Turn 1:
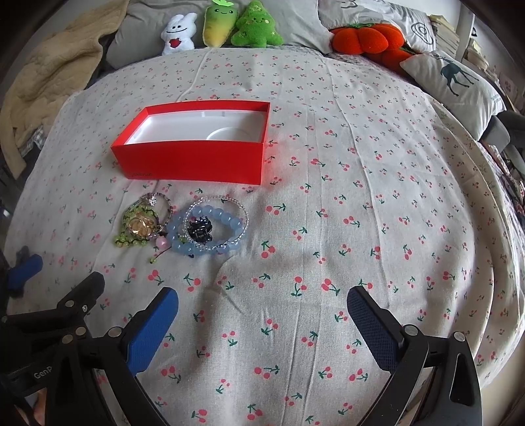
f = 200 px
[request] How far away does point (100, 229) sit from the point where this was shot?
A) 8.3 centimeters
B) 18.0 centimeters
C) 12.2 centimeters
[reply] B) 18.0 centimeters
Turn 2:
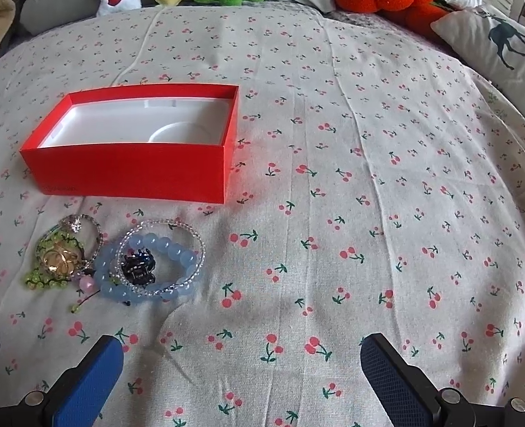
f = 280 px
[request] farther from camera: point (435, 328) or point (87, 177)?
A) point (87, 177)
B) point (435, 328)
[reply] A) point (87, 177)
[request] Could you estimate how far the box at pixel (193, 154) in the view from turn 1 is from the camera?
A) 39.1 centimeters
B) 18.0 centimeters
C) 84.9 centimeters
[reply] B) 18.0 centimeters
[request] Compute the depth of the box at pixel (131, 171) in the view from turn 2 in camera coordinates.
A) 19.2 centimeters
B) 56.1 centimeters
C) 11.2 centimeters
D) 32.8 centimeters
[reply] A) 19.2 centimeters
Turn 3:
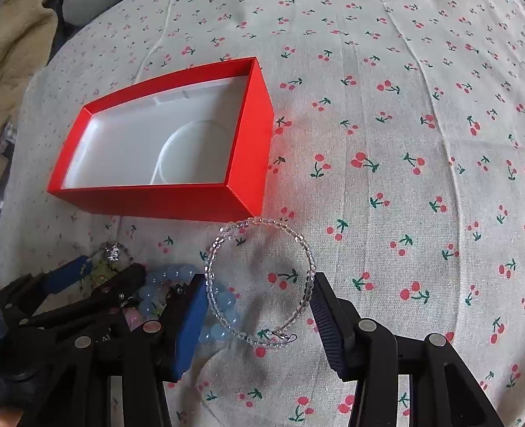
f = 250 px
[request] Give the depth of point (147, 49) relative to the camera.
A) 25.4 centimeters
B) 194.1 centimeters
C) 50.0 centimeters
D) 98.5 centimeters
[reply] A) 25.4 centimeters
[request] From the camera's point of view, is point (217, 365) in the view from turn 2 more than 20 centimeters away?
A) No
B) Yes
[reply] A) No
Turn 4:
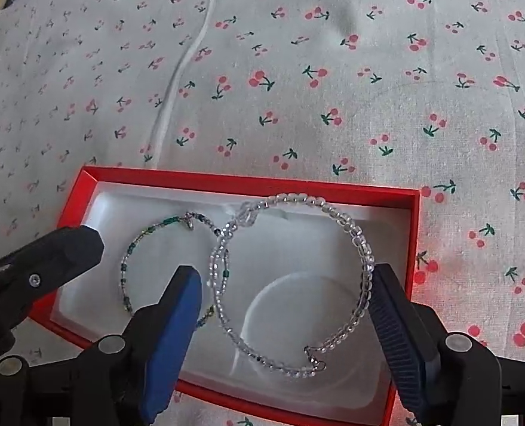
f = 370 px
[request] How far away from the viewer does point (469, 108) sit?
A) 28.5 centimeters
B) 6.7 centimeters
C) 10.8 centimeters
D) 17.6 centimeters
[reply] D) 17.6 centimeters
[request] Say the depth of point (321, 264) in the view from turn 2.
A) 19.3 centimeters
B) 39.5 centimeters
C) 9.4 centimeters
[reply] A) 19.3 centimeters
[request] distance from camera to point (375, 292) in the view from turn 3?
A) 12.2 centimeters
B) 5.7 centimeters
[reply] A) 12.2 centimeters
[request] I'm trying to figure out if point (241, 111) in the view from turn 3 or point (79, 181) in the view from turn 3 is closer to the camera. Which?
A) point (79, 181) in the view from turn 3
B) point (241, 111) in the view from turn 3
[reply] B) point (241, 111) in the view from turn 3
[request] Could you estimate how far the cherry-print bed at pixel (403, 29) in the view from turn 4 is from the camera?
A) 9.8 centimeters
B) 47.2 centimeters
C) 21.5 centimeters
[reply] C) 21.5 centimeters
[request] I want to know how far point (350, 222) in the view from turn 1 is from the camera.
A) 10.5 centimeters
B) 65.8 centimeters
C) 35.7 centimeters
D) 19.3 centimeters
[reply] D) 19.3 centimeters
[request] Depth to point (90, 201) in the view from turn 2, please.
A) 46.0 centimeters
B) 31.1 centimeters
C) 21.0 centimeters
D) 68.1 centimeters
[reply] C) 21.0 centimeters
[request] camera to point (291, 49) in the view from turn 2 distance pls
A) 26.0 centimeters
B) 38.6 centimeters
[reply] B) 38.6 centimeters
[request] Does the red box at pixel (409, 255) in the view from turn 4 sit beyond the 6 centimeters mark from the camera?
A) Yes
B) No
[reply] A) Yes
